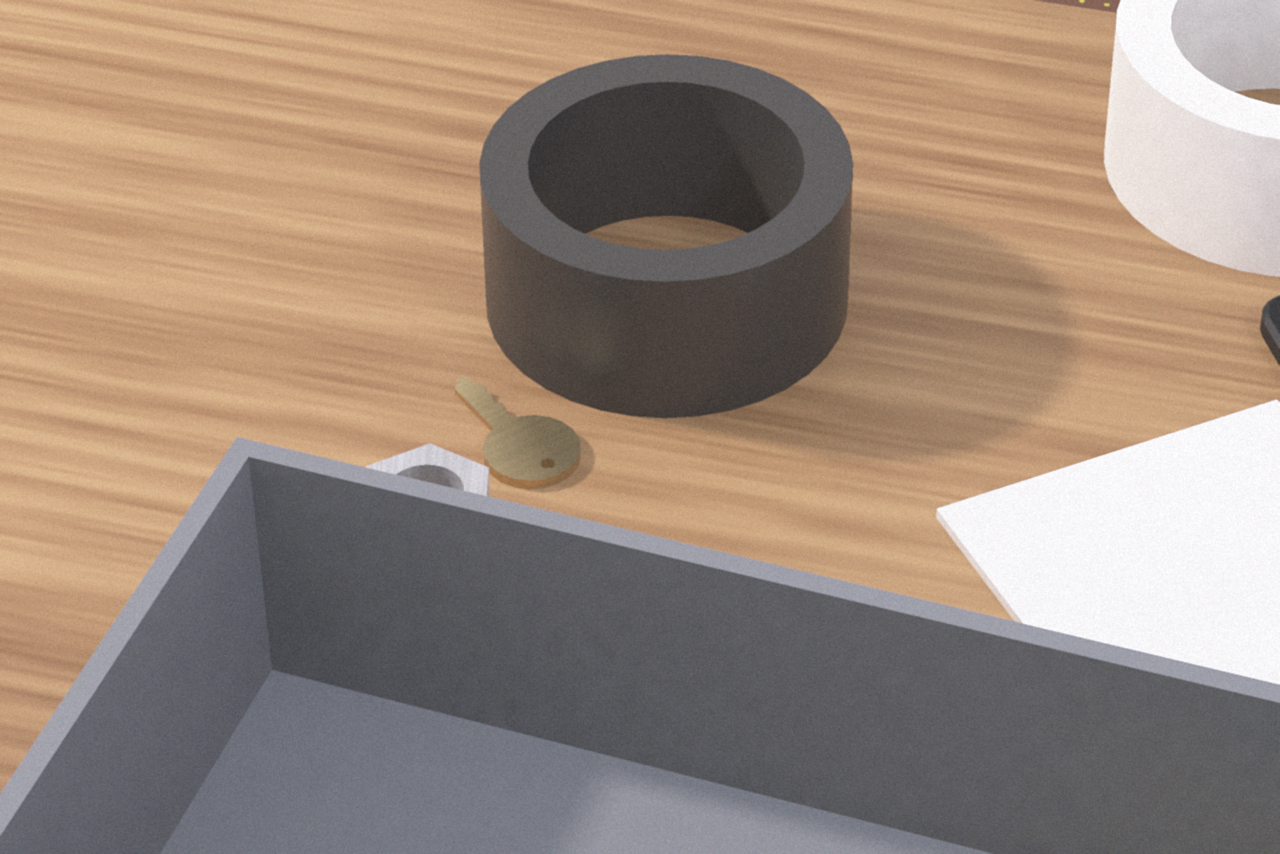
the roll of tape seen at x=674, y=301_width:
100 millimetres
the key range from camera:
965 millimetres
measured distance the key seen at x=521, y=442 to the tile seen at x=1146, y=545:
169 millimetres
